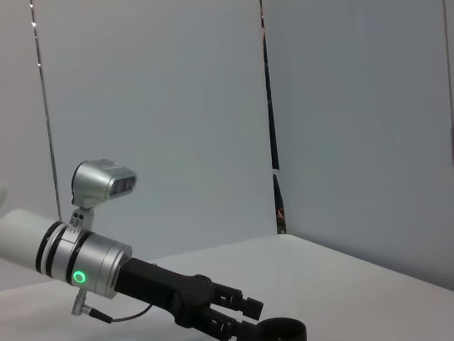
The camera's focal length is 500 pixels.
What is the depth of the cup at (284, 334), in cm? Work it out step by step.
True size ≈ 4.6 cm
Edge pixels: (257, 334), (306, 334)
Size in the image = 306 − 257 = 49 px
Depth = focal length × true size / size in the image = 500 × 4.6 / 49 = 46.9 cm
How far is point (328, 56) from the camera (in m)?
0.795
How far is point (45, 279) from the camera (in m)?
0.805
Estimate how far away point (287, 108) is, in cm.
92.5
